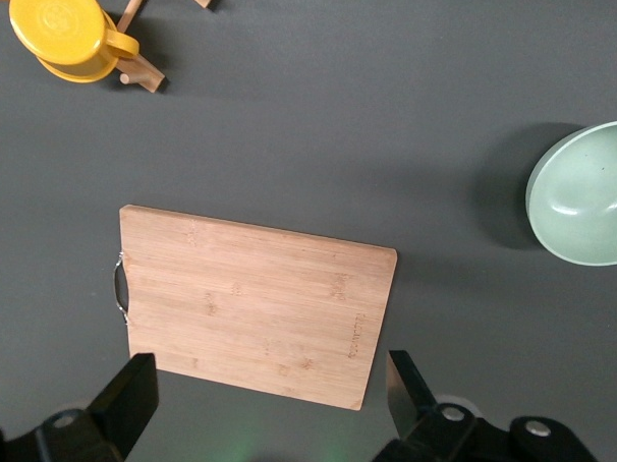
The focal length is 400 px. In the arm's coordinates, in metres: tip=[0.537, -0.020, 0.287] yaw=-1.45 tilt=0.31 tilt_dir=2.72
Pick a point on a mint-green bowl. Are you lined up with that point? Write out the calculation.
Mint-green bowl: pixel (580, 193)
Where the gripper would land: (330, 193)
Error right in the picture: about 0.250 m
Error up in the picture: about 0.007 m
Picture right, in the arm's axes = (cos(yaw), sin(yaw)) = (cos(-1.45), sin(-1.45)) = (0.121, -0.993)
Picture up, in the arm's axes = (-sin(yaw), cos(yaw)) = (0.993, 0.121)
Move = error right * picture right + error up * picture up = 0.250 * (0.121, -0.993) + 0.007 * (0.993, 0.121) = (0.037, -0.247) m
Target = tip + move = (0.537, -0.020) + (0.037, -0.247) = (0.574, -0.267) m
Distance to move = sqrt(0.037^2 + (-0.247)^2) = 0.250 m
Lined up (within 0.02 m)? 0.250 >= 0.02, so no
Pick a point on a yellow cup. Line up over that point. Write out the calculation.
Yellow cup: pixel (66, 31)
Where the gripper would land: (330, 193)
Error right in the picture: about -0.204 m
Error up in the picture: about 0.161 m
Picture right, in the arm's axes = (cos(yaw), sin(yaw)) = (cos(-1.45), sin(-1.45)) = (0.121, -0.993)
Picture up, in the arm's axes = (-sin(yaw), cos(yaw)) = (0.993, 0.121)
Move = error right * picture right + error up * picture up = -0.204 * (0.121, -0.993) + 0.161 * (0.993, 0.121) = (0.135, 0.222) m
Target = tip + move = (0.537, -0.020) + (0.135, 0.222) = (0.672, 0.202) m
Distance to move = sqrt(0.135^2 + 0.222^2) = 0.260 m
Already lined up (within 0.02 m)? 0.260 >= 0.02, so no
